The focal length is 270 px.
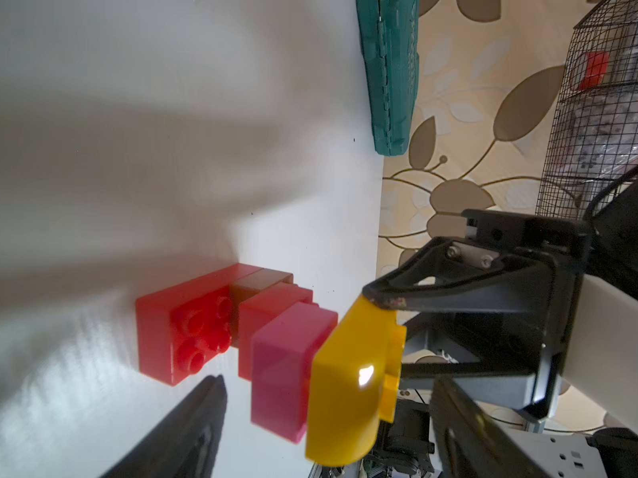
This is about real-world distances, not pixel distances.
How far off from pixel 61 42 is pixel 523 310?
19.9 centimetres

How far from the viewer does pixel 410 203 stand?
654 millimetres

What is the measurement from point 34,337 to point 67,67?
3.02 inches

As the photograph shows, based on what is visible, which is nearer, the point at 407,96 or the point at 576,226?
the point at 576,226

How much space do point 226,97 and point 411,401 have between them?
1.601ft

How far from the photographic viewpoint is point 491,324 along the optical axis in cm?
15.5

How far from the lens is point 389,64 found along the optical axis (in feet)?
1.12

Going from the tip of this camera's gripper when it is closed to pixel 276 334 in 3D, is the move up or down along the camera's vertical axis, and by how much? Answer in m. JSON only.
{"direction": "up", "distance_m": 0.019}

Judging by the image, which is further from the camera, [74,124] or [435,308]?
[435,308]

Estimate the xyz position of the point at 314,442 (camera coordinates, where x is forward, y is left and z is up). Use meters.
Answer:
(0.083, 0.001, -0.059)

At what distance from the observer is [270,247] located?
19.7 centimetres

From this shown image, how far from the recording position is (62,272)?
8.8 cm

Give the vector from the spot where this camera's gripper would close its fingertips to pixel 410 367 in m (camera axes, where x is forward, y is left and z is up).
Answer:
(0.034, -0.042, -0.009)

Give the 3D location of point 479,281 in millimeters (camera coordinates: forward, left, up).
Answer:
(121, -75, -19)

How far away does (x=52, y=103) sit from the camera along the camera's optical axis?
0.263 feet

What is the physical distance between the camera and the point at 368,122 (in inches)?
16.45

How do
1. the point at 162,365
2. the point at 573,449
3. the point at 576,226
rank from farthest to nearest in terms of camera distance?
the point at 573,449
the point at 576,226
the point at 162,365

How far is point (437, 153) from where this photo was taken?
1.990ft

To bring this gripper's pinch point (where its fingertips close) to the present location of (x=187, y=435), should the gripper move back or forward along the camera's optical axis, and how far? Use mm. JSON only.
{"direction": "back", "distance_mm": 22}

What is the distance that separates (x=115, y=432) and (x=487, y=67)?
2.376 ft

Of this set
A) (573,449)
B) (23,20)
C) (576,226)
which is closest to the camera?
(23,20)

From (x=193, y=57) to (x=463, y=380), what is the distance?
0.19m

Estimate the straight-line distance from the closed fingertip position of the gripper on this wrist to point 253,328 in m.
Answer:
0.04

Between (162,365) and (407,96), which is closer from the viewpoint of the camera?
(162,365)

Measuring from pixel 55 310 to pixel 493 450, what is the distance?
0.13 metres

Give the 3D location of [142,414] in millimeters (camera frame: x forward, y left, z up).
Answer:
(119, 77, -72)

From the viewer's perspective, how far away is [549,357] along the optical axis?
0.13 metres
